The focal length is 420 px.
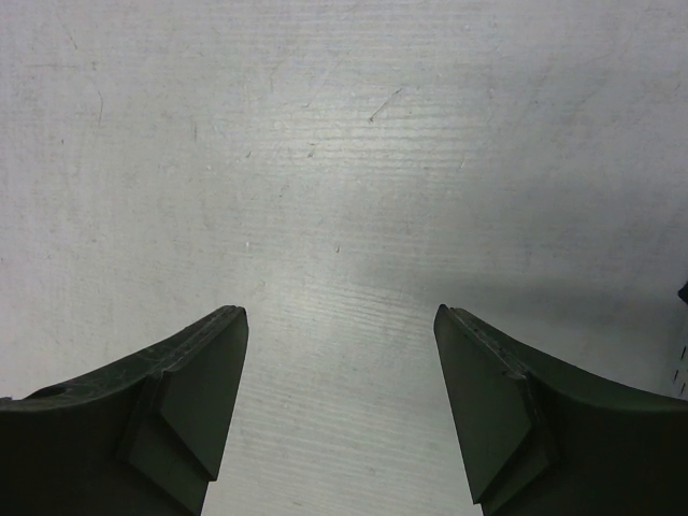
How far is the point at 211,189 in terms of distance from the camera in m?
0.244

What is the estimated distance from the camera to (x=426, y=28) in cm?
19.8

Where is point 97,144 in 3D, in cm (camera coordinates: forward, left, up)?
(26.1, 15.2, 7.0)

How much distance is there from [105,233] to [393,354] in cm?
19.7

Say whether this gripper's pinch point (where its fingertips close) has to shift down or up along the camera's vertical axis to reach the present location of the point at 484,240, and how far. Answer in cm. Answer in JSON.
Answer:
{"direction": "up", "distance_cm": 2.7}

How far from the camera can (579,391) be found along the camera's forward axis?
7.2 centimetres

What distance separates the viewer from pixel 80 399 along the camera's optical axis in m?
0.066

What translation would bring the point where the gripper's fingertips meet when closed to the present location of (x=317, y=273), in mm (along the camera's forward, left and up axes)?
(84, 10, 9)

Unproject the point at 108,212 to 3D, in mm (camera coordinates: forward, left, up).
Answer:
(268, 149, 28)

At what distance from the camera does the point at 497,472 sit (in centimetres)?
9.3

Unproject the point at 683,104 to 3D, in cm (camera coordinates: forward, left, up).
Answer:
(17.4, -14.2, 6.3)

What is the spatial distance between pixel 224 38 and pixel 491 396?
0.221 m

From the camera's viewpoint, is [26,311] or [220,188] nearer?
[220,188]

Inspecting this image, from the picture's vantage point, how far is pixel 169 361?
3.58 inches

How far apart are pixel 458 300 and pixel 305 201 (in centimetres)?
9.5

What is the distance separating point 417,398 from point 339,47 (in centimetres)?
18.7

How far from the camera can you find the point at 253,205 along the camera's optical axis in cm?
23.8

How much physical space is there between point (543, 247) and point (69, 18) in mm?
299

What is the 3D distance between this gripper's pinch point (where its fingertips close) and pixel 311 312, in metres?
0.091

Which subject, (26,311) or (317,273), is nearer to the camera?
(317,273)

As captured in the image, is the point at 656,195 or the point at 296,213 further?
the point at 296,213

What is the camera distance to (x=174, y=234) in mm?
256

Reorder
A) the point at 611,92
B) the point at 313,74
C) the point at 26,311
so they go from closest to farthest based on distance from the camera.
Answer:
the point at 611,92 → the point at 313,74 → the point at 26,311

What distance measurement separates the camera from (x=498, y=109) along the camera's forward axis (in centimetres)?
19.5

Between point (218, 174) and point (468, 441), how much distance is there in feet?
0.624

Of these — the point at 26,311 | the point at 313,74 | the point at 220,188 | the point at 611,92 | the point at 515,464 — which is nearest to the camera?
the point at 515,464

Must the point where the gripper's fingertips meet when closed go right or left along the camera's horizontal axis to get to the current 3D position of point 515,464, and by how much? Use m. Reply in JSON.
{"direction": "right", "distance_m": 0.038}
